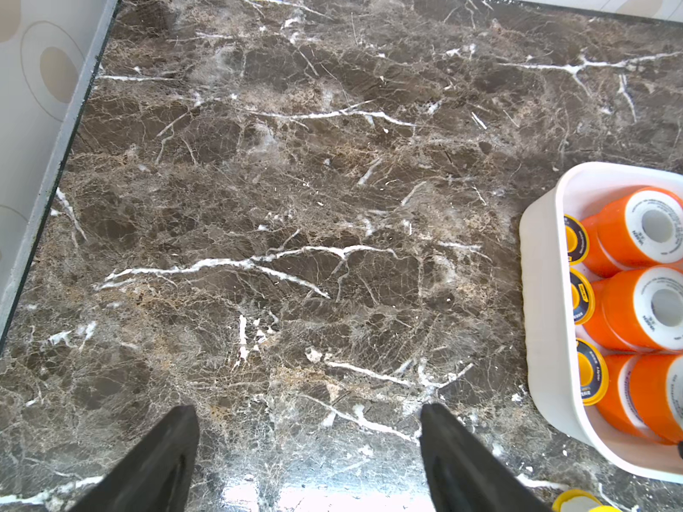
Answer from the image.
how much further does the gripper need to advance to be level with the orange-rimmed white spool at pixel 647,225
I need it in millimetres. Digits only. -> 196
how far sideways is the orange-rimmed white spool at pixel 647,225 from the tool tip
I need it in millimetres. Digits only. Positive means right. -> +328
